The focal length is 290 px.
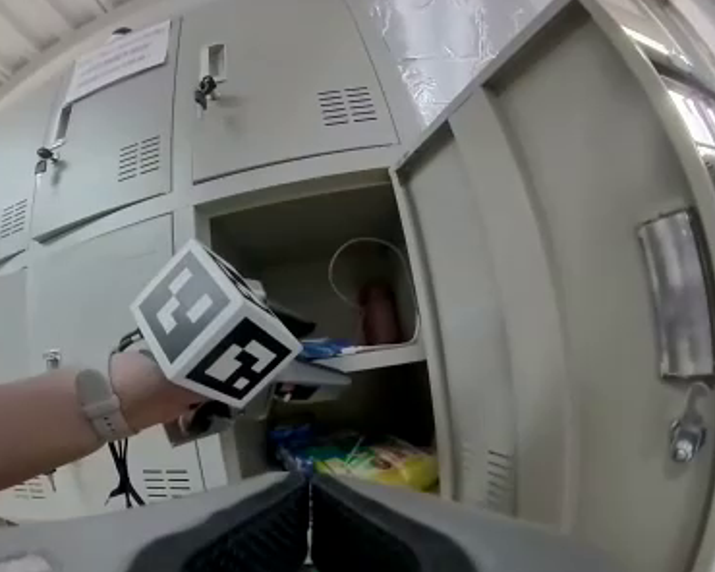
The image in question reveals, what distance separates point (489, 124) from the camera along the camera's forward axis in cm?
22.6

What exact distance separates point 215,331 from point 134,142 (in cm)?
39.6

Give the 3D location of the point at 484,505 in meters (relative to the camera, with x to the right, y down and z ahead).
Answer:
(0.139, 0.215, 0.243)

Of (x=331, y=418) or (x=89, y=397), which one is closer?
(x=89, y=397)

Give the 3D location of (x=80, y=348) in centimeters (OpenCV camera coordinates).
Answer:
(-36.3, 7.1, 27.5)

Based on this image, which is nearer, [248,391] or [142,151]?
[248,391]

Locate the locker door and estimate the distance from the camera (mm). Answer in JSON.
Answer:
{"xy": [569, 271], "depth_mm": 191}

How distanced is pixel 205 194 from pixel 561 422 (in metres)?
0.420

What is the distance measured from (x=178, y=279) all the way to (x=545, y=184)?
0.257 metres

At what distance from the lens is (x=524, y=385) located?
20.9cm

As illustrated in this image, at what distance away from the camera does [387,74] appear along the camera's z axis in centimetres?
38.3

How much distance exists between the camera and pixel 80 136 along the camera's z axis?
33.3 centimetres

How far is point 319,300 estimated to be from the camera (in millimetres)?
722

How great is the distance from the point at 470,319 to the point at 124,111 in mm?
564

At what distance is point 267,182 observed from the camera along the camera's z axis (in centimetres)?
33.5

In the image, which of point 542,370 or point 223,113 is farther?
point 223,113

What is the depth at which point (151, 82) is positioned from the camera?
36.3 cm

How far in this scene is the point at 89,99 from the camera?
0.349 meters
